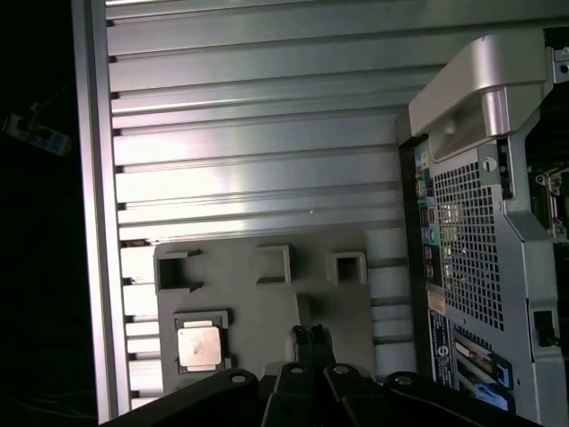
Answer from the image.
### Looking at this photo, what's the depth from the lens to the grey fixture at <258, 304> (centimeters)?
36.0 centimeters.

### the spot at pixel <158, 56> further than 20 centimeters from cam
Yes.

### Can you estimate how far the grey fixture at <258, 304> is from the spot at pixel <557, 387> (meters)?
0.243 meters.

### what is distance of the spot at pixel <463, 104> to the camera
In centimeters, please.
22.7 centimeters.

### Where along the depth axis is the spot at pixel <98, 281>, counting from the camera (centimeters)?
37.3 centimeters.

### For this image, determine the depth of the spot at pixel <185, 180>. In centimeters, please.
37.5 centimeters.

